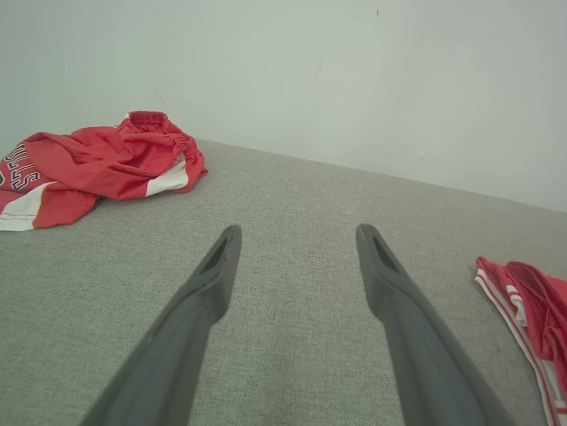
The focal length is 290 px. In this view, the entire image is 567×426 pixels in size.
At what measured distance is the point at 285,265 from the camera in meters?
0.245

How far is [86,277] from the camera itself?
213 millimetres

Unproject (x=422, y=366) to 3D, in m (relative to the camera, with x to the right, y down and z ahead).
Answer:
(0.030, 0.033, 0.058)

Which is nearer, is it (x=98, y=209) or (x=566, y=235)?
(x=98, y=209)

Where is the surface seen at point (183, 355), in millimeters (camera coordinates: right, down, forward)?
(-23, 33, 65)

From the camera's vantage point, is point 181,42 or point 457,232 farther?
point 181,42

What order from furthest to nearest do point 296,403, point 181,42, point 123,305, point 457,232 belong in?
point 181,42 > point 457,232 > point 123,305 > point 296,403

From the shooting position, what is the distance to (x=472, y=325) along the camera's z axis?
220mm

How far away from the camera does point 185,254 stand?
242mm

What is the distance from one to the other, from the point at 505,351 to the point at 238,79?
1.969ft

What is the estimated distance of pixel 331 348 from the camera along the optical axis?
0.191 m

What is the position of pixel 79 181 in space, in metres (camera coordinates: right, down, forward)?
(-0.188, -0.029, 0.267)

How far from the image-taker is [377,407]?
166mm

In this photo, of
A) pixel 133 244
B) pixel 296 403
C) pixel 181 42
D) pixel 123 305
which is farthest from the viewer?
pixel 181 42

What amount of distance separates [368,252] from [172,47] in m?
0.637

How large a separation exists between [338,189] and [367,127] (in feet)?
0.983

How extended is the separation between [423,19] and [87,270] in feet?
2.108

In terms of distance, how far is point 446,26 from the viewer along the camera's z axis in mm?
516

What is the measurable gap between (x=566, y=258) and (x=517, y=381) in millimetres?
238

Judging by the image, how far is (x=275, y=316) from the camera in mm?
205

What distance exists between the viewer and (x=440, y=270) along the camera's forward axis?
0.267 m

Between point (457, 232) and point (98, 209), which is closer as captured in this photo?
point (98, 209)

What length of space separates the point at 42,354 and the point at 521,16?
80.4 centimetres
